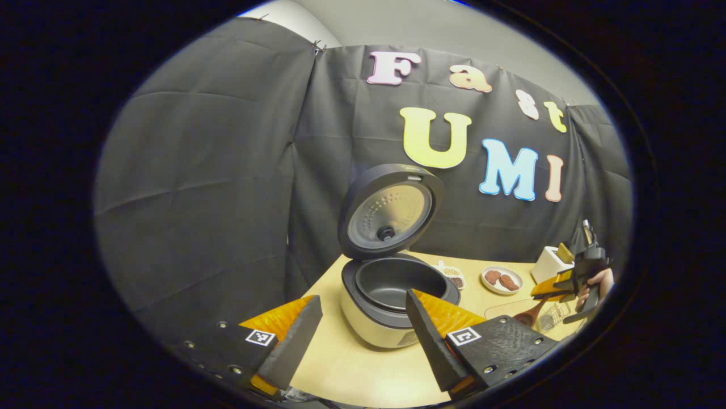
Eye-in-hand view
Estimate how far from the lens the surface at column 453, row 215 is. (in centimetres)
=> The depth is 82.0 centimetres.
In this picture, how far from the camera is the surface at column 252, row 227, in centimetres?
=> The camera is 68.3 centimetres from the surface at column 252, row 227.
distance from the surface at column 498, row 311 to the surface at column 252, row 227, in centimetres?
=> Around 103.3 centimetres, point to point.
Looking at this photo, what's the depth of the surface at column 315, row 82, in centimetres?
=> About 77.1 centimetres.
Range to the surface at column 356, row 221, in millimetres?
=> The depth is 379 millimetres.
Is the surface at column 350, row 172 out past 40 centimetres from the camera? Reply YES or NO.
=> YES
